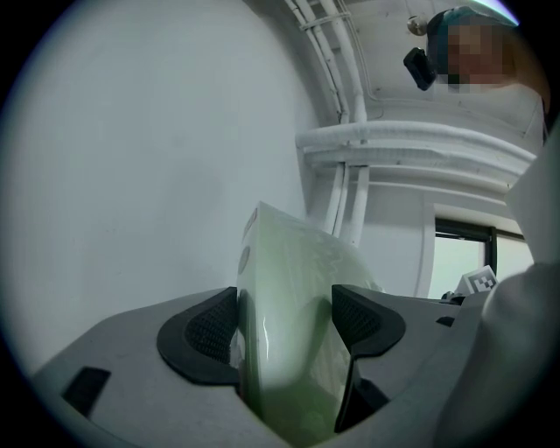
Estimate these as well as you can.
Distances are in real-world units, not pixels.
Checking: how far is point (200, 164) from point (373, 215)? roughly 120.0 centimetres
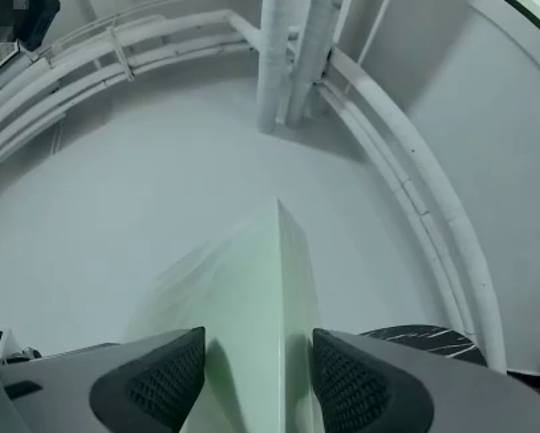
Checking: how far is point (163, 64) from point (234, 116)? roughly 62.9 centimetres
